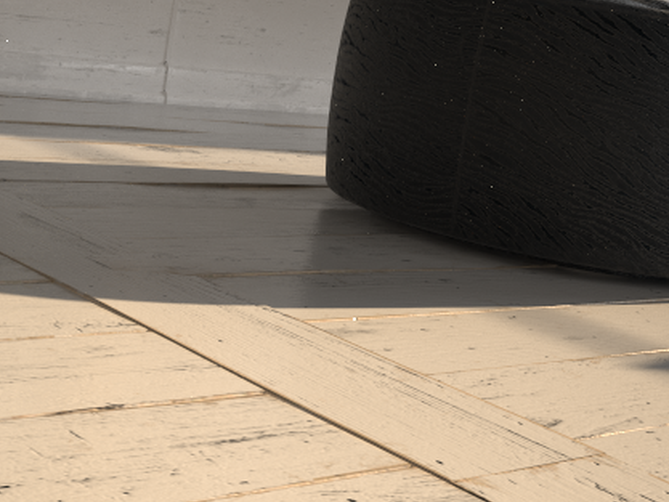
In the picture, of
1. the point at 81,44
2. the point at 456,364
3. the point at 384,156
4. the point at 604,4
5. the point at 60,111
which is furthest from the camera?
the point at 81,44

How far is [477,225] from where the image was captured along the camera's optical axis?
176 centimetres

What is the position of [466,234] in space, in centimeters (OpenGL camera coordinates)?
(16, 2, -177)

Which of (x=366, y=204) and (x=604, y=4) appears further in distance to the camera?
(x=366, y=204)

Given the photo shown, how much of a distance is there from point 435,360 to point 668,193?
0.56 m

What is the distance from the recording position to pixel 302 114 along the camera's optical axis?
3185mm

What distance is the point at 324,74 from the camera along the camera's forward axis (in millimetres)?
3279

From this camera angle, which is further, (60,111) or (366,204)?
(60,111)

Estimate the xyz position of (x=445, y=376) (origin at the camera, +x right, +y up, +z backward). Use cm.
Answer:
(9, -10, -121)

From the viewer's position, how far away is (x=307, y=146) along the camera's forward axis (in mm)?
2605

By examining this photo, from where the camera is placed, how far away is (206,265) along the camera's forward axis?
1.48 metres

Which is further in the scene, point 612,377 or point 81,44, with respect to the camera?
point 81,44

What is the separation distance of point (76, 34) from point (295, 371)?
71.2 inches

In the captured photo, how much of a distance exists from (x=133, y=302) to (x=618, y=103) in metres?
0.69

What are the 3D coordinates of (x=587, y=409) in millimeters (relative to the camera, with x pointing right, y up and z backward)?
(206, -127, -1185)

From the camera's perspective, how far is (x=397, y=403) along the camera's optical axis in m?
1.11

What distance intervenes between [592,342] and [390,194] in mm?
481

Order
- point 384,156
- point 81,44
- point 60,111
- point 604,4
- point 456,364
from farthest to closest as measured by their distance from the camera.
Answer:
point 81,44 → point 60,111 → point 384,156 → point 604,4 → point 456,364

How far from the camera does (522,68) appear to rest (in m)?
1.71

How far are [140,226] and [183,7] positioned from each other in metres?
1.42

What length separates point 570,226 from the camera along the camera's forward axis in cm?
172

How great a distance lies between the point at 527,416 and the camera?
1.14 m

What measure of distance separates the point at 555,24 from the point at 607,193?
21cm
